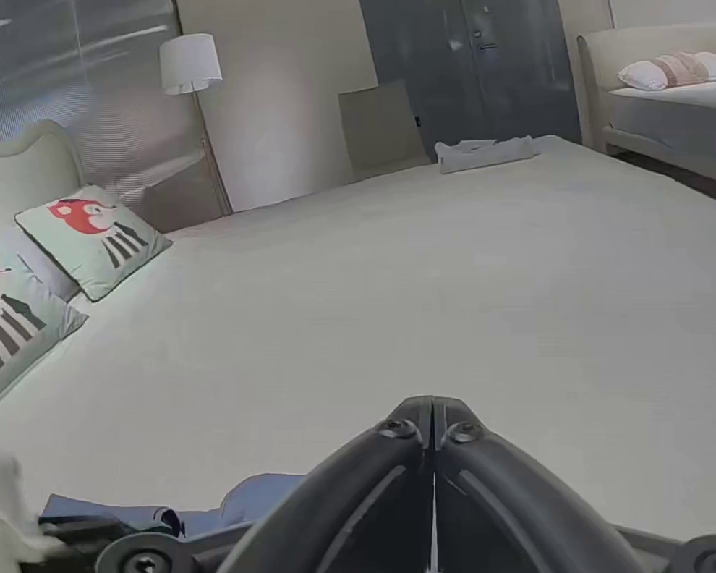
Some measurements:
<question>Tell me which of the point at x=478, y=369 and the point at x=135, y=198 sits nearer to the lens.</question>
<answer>The point at x=478, y=369</answer>
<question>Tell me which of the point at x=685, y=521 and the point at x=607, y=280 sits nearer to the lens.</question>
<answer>The point at x=685, y=521</answer>
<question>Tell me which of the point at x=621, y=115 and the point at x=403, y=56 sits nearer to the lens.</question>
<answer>The point at x=621, y=115</answer>
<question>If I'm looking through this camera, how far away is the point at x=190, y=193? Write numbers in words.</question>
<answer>Two hundred sixty-three centimetres</answer>
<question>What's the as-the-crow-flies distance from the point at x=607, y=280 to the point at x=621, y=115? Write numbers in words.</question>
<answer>Two hundred forty-six centimetres</answer>
